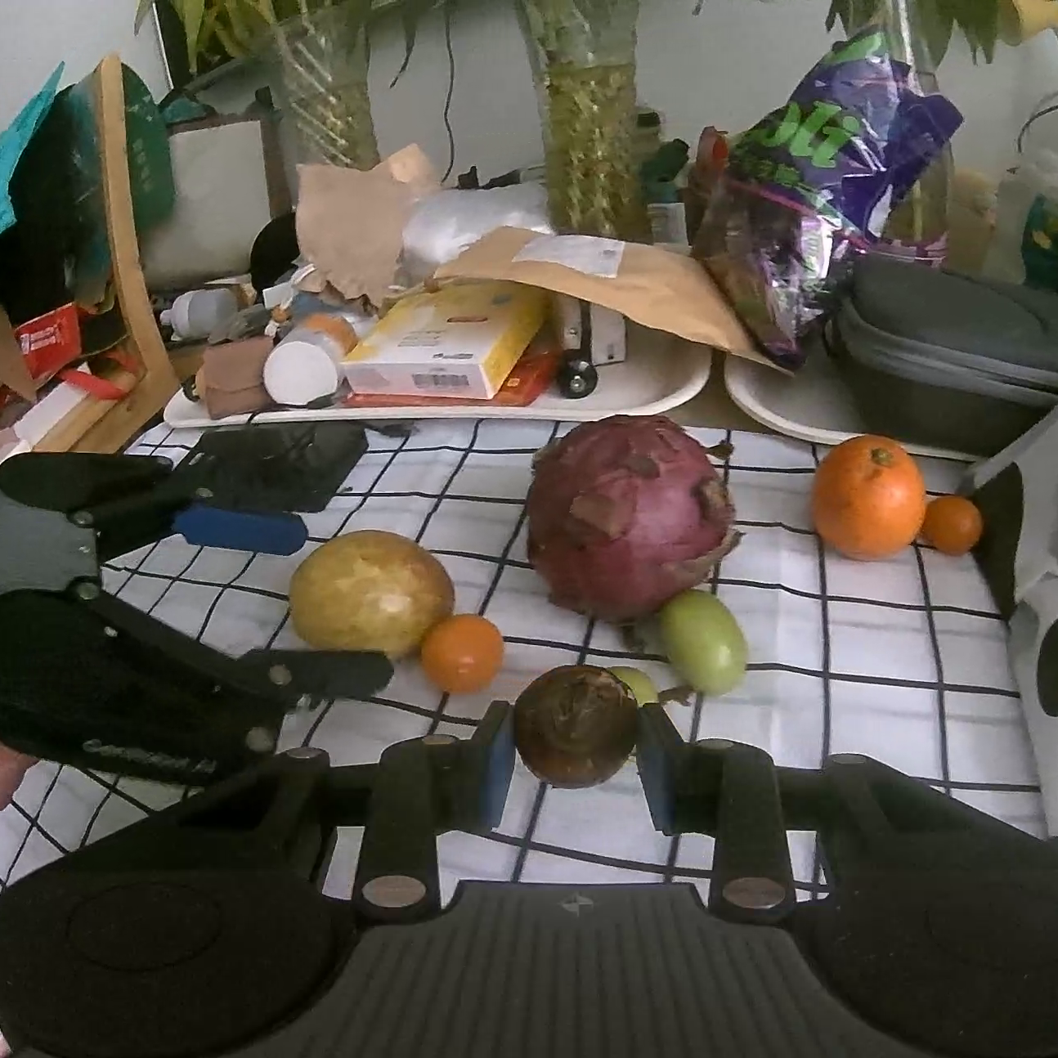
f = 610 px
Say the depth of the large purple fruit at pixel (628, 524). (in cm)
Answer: 19.7 cm
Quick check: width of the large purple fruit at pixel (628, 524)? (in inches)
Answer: 3.0 in
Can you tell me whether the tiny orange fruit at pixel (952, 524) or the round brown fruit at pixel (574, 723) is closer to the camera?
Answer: the round brown fruit
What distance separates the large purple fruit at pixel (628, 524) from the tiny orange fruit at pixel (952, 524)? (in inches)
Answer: 6.1 in
